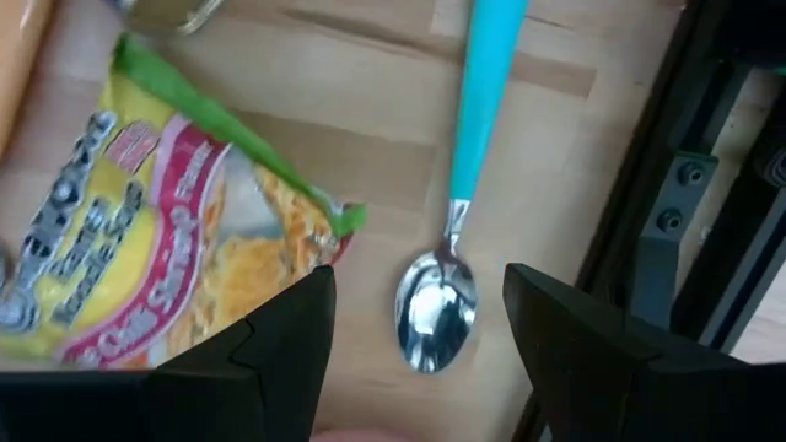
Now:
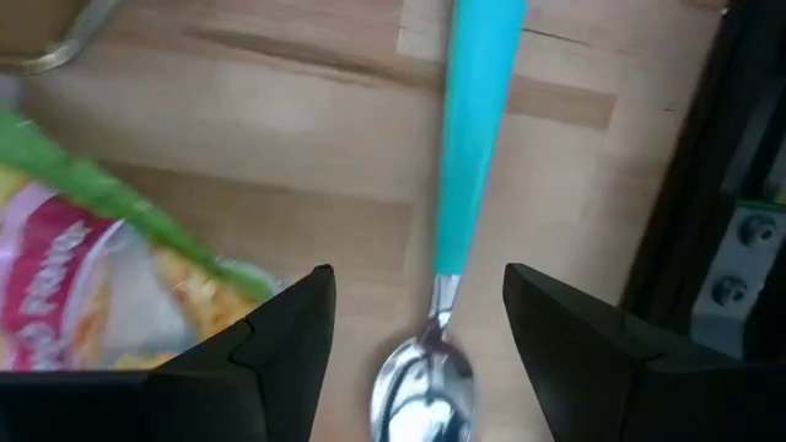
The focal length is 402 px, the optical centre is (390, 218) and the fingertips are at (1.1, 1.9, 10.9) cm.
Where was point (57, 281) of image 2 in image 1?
[194, 179]
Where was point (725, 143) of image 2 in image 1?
[673, 108]
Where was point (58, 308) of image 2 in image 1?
[195, 197]
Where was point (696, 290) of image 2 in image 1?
[645, 219]
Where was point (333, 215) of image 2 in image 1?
[376, 153]
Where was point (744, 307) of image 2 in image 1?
[679, 232]
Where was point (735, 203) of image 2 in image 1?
[675, 153]
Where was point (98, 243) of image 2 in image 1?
[219, 156]
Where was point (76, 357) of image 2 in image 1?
[202, 233]
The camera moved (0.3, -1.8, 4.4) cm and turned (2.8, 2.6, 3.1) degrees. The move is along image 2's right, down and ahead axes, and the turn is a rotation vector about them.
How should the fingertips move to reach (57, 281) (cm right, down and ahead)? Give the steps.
Same point in image 1: (194, 179)
Lens distortion: small
Without the rotation = (194, 179) rotated by (-2.8, -2.6, -3.1) degrees = (170, 209)
Parallax in x = 170 - 57 = 113 px
Pixels from centre = 170 - 390 = -220 px
Depth = (focal length * move right - pixels from centre * move ahead) / parallax = (402 * 0.3 - (-220) * 4.4) / 113 = (120.6 - (-968)) / 113 = 1088.6 / 113 = 9.6 cm
Right of the camera = (x - centre x) * depth / focal length = (57 - 390) * 9.6 / 402 = -8.0 cm
Down from the camera = (y - centre y) * depth / focal length = (281 - 218) * 9.6 / 402 = 1.5 cm
From the fingertips = (right, down, depth) - fingertips = (-8.0, 1.5, 9.6) - (1.1, 1.9, 10.9) = (-9.1, -0.4, -1.3) cm
Between the fingers? no
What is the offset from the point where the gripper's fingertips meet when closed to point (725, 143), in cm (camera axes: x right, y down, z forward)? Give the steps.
Same point in image 1: (673, 108)
Lens distortion: small
Without the rotation = (673, 108) rotated by (-2.8, -2.6, -3.1) degrees = (638, 118)
Parallax in x = 638 - 725 = -87 px
Pixels from centre = 638 - 390 = 248 px
Depth = (focal length * move right - pixels from centre * move ahead) / parallax = (402 * 0.3 - 248 * 4.4) / (-87) = (120.6 - 1091.2) / (-87) = -970.6 / (-87) = 11.2 cm
Right of the camera ≈ 9.5 cm
Down from the camera ≈ -2.1 cm
From the fingertips = (right, down, depth) - fingertips = (9.5, -2.1, 11.2) - (1.1, 1.9, 10.9) = (8.4, -4.0, 0.3) cm
Between the fingers? no
